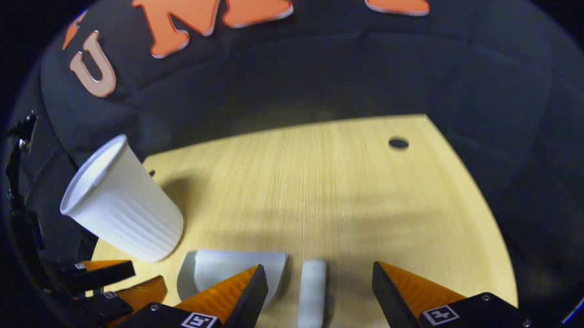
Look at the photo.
Of the broom at (309, 307) and pixel (232, 121), which one is farther from the camera?
Answer: pixel (232, 121)
Pixel (219, 149) closer than pixel (303, 318)?
Answer: No.
Which of pixel (380, 200) and pixel (415, 325) is at the front, depth-wise?
Answer: pixel (415, 325)
Relative to the camera, is pixel (276, 134) nearer than pixel (304, 304)?
Answer: No.
Please compute the straight-line distance between pixel (276, 134) and the broom at (309, 307). Measure in cm. Just the number.
Answer: 62.3
